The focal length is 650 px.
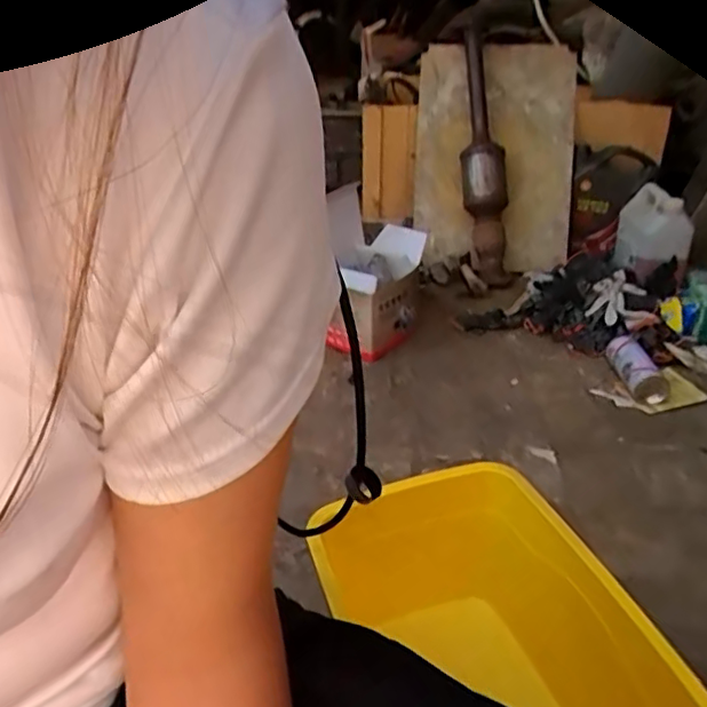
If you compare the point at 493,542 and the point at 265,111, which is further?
the point at 493,542

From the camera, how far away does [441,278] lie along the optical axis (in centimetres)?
167.5

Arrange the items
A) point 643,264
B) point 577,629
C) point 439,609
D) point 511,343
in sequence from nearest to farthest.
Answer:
point 577,629
point 439,609
point 511,343
point 643,264

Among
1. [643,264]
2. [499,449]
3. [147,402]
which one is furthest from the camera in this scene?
[643,264]

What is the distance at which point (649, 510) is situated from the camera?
38.42 inches

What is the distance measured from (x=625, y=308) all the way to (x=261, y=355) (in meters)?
1.405

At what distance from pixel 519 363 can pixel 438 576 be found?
60.9cm

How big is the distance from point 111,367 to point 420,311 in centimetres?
135.8

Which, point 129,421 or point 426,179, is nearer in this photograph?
point 129,421

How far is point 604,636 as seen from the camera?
0.633 metres

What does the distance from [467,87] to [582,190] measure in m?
0.440

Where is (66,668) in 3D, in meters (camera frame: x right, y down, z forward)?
(-0.143, 0.157, 0.323)

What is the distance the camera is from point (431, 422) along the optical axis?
1194 millimetres

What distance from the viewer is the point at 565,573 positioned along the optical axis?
2.214 feet

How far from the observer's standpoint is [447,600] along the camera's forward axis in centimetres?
89.2

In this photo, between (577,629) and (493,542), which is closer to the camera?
(577,629)

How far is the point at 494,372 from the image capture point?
1.342m

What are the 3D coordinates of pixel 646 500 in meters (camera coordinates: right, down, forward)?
(0.455, 0.228, 1.005)

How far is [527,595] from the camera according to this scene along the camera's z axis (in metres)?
0.751

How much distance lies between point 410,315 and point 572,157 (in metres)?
0.759

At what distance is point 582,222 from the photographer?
6.044 feet

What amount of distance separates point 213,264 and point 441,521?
757 mm

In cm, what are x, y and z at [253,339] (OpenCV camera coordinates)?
(-3.3, -0.5, 21.6)
